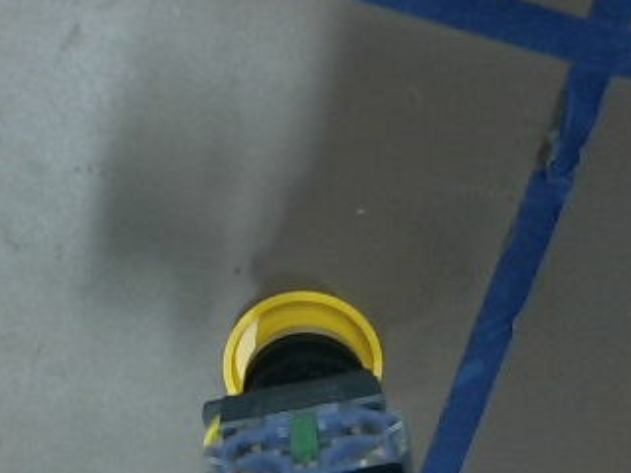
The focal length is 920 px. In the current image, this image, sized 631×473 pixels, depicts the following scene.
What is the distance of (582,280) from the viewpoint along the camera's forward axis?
0.229 m

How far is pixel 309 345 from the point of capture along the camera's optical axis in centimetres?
20.6

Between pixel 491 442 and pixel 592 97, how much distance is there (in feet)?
0.296

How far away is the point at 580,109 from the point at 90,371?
0.133 meters

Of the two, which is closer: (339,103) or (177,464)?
(339,103)

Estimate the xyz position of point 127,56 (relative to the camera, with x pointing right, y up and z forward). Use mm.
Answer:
(-42, 41, 204)

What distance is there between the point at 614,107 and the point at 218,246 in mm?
97

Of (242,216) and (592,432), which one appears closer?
(242,216)

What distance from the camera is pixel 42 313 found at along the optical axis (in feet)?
0.725

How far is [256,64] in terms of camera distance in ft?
0.678

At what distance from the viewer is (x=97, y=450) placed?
233 millimetres

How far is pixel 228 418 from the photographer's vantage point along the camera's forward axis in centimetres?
18.0

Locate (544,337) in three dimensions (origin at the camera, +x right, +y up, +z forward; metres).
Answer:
(0.056, -0.025, 0.233)

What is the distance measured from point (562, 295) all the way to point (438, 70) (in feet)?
0.211

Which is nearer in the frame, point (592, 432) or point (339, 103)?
point (339, 103)

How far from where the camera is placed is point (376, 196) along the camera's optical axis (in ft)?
0.717

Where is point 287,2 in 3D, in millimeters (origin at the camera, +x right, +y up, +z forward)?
(-6, 52, 203)

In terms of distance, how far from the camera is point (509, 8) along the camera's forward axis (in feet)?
0.681

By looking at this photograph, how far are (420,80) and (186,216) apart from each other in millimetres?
63

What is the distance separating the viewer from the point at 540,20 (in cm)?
20.9

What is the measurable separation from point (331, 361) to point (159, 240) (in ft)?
0.170
